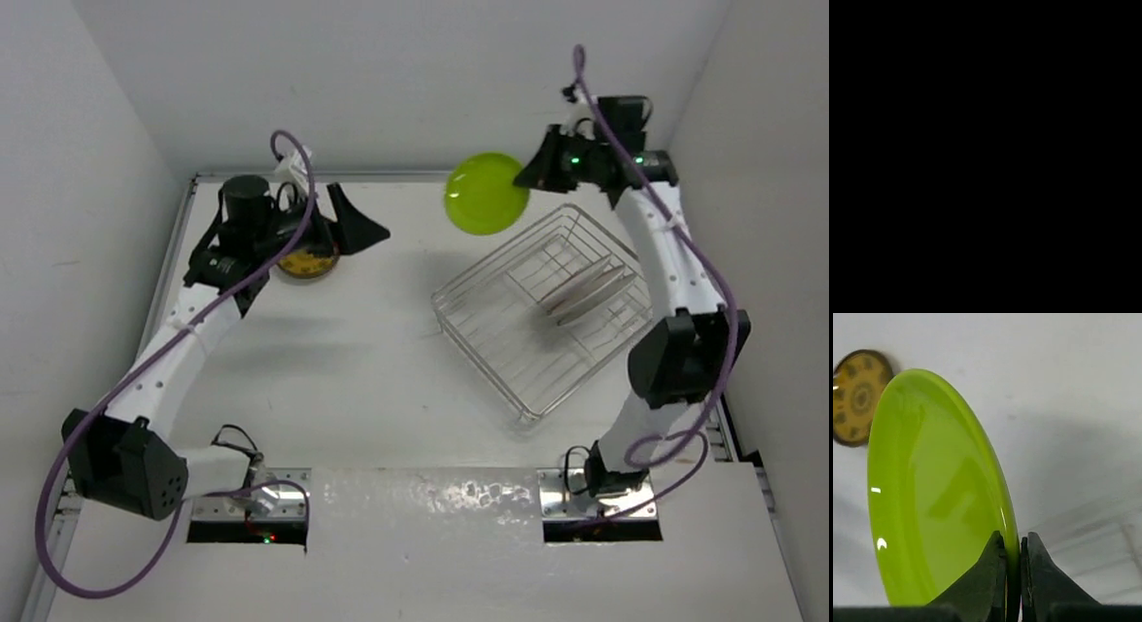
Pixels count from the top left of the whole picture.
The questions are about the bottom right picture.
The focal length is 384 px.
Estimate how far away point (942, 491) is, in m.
0.203
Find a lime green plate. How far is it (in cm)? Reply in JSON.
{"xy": [936, 500], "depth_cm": 20.8}
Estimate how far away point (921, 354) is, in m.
0.557
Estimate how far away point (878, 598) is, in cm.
58.7
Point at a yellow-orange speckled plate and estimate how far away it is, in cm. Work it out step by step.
Location: (855, 398)
Edge pixels: (835, 440), (873, 349)
Span in pixels = √((873 - 835)² + (440 - 349)²) = 99 px
Actual span ≈ 15.2 cm
Distance = focal length · actual span / span in pixels = 384 · 15.2 / 99 = 59.0 cm
